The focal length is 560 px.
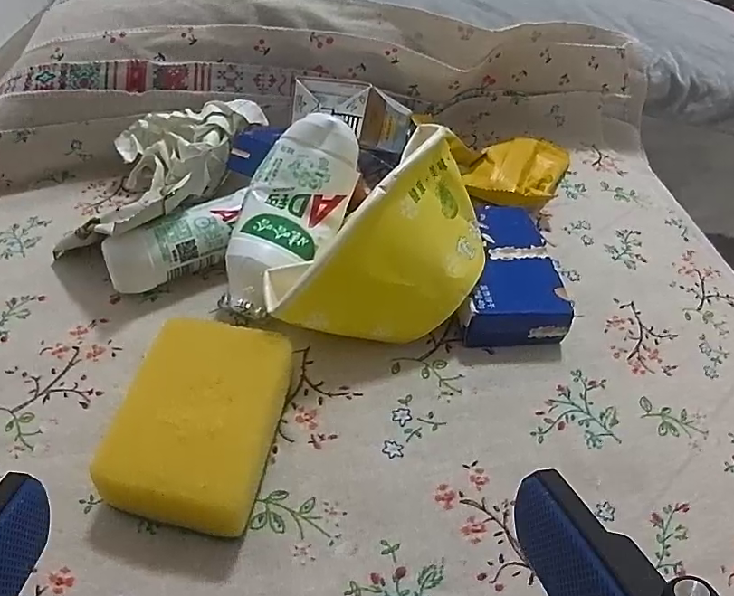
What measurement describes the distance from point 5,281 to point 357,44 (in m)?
0.295

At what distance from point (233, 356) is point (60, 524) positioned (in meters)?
0.102

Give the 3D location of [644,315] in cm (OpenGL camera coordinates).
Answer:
(17.2, -0.9, -31.4)

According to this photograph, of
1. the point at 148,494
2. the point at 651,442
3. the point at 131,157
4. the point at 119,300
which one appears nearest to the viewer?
the point at 148,494

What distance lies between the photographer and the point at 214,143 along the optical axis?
336 mm

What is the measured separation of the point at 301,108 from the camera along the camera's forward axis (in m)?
0.315

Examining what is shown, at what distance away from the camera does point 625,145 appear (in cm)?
48.7

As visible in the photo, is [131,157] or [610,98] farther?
[610,98]

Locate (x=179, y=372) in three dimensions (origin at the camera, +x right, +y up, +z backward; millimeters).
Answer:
(-75, -30, -216)

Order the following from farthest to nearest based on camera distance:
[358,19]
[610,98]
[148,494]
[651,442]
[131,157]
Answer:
[610,98] → [358,19] → [131,157] → [651,442] → [148,494]

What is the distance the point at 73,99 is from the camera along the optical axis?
337mm

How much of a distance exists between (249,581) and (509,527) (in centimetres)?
10.6

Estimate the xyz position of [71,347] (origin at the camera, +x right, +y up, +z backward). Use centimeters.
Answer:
(-14.9, -2.5, -25.5)

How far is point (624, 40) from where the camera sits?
44.8 cm

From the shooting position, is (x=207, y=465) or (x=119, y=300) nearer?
(x=207, y=465)

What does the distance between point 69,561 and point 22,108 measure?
0.313m

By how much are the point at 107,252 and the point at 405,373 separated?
6.56 inches

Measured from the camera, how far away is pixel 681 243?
37.8 centimetres

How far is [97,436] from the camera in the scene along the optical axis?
221mm

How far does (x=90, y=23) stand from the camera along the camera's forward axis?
341mm

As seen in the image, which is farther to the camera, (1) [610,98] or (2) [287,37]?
(1) [610,98]

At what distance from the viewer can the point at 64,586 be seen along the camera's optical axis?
17.0 cm

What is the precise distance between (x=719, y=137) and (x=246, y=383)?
59.8cm
